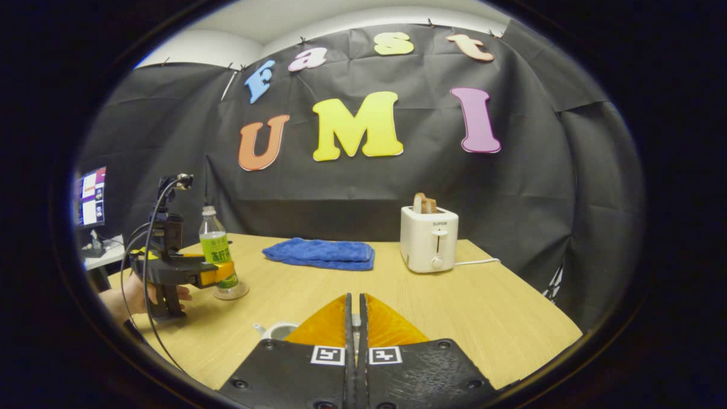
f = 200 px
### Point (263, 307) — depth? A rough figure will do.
28 centimeters

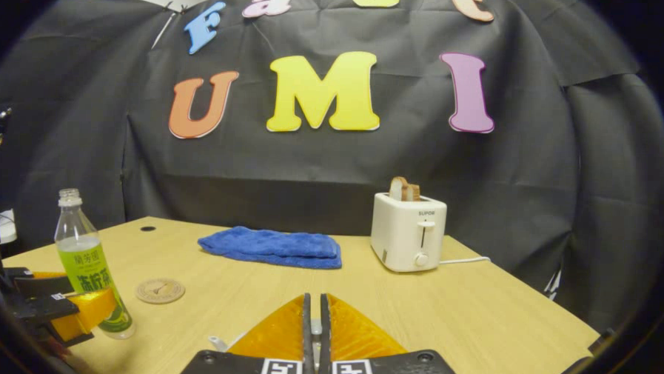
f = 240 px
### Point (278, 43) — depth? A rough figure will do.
72 centimeters

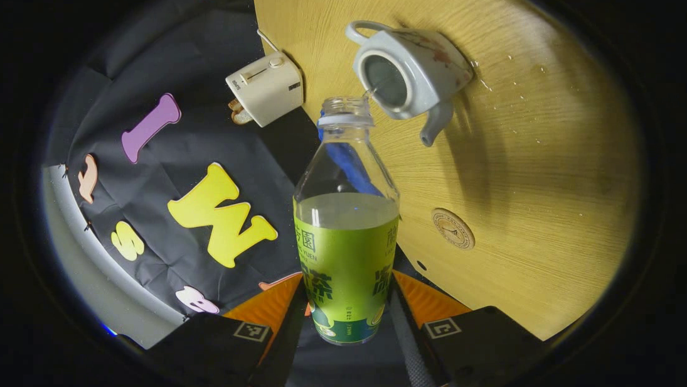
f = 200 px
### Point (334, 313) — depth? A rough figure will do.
10 centimeters

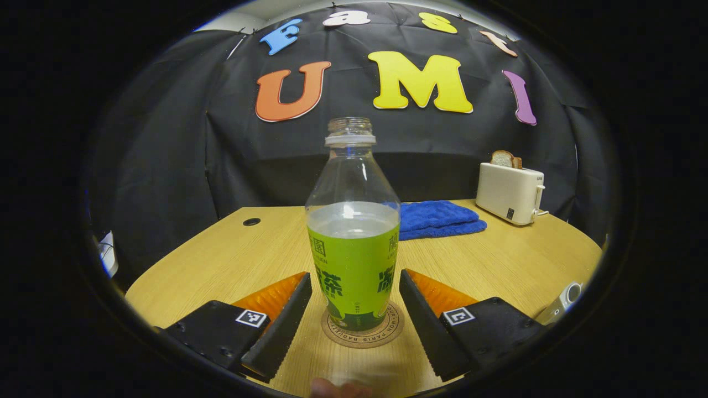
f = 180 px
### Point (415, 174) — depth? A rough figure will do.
47 centimeters

